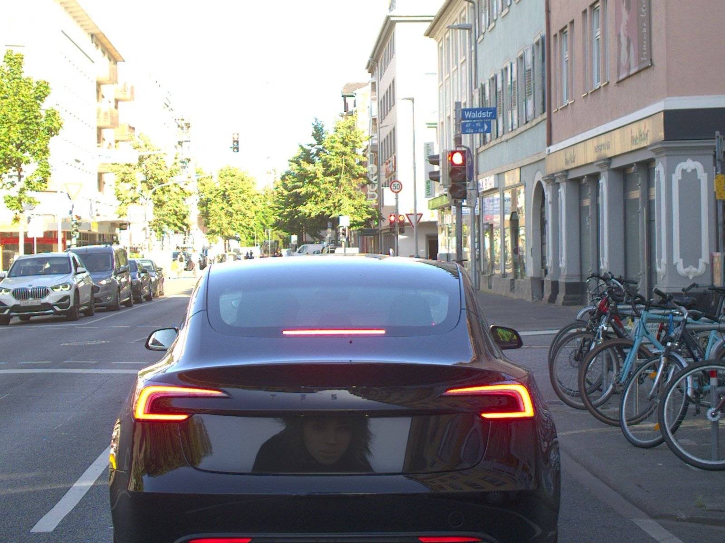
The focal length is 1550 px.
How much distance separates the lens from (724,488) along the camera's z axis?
969 centimetres

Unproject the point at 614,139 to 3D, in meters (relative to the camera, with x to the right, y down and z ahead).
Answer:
(5.31, -2.77, 32.88)

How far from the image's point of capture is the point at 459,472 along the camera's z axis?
576 centimetres

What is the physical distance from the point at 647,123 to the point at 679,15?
295cm

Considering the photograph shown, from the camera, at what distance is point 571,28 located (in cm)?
3857

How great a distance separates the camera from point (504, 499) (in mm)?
5698

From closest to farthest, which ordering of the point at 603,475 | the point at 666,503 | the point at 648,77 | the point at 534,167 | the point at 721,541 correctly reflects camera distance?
the point at 721,541
the point at 666,503
the point at 603,475
the point at 648,77
the point at 534,167

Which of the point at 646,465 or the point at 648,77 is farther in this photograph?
the point at 648,77

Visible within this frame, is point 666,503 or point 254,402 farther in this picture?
point 666,503

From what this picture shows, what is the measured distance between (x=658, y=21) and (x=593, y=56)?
22.0ft

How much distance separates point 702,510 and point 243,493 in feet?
13.0

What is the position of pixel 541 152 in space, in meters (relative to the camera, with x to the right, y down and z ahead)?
(4.99, -3.30, 43.44)

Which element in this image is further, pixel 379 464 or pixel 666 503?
pixel 666 503

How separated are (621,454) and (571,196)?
1119 inches

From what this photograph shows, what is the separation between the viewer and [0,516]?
874cm

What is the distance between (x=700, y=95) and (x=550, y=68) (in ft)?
49.5

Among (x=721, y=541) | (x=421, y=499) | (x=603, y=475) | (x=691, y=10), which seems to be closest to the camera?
(x=421, y=499)

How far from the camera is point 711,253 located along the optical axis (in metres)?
27.1

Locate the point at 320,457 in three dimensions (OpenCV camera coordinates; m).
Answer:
(-0.16, 0.68, 5.72)

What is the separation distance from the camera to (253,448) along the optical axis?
18.9 feet

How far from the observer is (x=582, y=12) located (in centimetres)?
3698

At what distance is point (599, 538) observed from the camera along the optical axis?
7965mm

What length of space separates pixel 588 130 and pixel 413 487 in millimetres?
31303
